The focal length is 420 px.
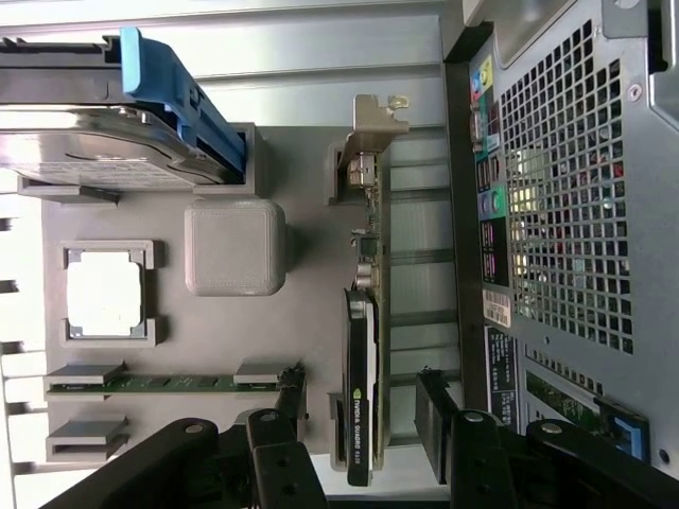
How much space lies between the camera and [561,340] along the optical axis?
0.558ft

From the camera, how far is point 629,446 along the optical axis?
0.129 meters

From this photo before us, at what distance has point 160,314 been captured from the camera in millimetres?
262

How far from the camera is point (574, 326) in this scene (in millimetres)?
164

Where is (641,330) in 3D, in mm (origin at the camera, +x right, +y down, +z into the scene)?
(91, 21, 125)

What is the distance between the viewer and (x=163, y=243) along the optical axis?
26.1 cm

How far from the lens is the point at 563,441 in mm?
94

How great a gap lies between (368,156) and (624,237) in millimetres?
101

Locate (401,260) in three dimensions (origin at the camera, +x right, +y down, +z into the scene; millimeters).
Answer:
(41, 0, 271)

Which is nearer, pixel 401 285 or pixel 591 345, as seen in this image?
pixel 591 345

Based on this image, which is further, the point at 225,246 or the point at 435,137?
the point at 435,137

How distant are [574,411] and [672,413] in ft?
0.205

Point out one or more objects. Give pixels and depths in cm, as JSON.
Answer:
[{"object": "square processor chip", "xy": [103, 294], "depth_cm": 24.5}, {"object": "green memory stick", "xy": [169, 381], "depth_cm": 25.3}, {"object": "hard drive", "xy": [86, 160], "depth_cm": 15.7}, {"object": "gpu", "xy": [361, 393], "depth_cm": 19.1}]

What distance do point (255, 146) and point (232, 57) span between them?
0.270 feet

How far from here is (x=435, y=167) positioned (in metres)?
0.268

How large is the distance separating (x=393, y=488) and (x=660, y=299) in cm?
22.0

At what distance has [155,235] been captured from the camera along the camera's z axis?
0.260 meters

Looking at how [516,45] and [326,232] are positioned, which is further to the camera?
[326,232]
